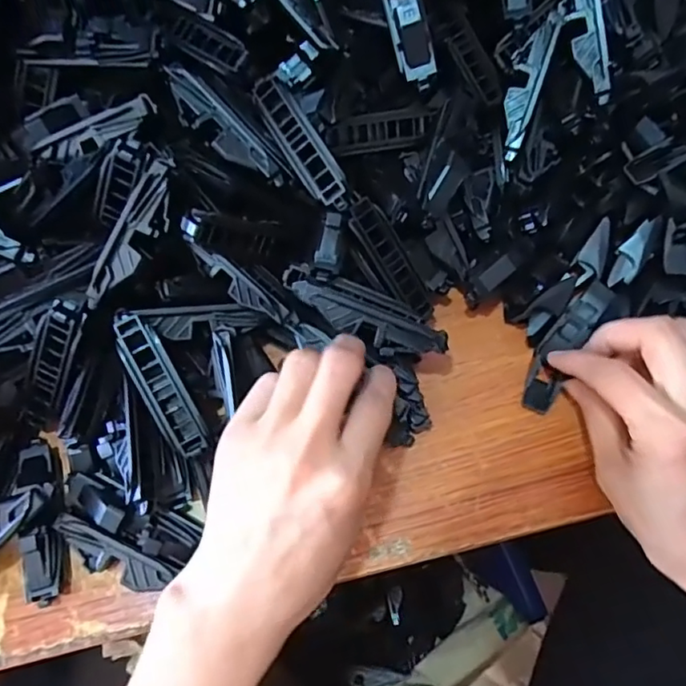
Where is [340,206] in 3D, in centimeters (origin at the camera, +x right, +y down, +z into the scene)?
(-0.1, -7.0, 29.3)

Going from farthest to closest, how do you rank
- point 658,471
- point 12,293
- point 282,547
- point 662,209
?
1. point 662,209
2. point 12,293
3. point 658,471
4. point 282,547

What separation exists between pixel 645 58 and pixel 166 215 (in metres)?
0.303

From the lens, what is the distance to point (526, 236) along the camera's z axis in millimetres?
330

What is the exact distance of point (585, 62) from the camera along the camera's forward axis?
32.4 cm

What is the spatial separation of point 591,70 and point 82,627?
0.399 meters

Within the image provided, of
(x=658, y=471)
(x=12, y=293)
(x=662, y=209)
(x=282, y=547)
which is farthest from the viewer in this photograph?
(x=662, y=209)

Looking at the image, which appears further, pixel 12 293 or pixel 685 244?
pixel 685 244

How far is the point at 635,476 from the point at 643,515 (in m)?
0.019

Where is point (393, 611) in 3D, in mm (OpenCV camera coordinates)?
(57, 306, 654)

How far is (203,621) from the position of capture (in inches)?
8.86

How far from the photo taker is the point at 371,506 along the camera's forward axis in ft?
0.995

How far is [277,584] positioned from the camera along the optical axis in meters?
0.223

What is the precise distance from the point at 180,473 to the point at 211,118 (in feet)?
0.600

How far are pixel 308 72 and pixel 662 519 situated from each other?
11.33 inches

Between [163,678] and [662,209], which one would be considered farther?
[662,209]

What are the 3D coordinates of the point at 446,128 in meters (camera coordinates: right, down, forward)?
(0.056, -0.116, 0.310)

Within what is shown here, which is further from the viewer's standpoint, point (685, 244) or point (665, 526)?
point (685, 244)

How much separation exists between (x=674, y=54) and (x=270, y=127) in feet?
0.850

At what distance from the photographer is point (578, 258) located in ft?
1.113

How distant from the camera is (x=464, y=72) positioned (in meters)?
0.318

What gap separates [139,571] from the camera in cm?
27.6

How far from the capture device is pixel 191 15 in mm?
297
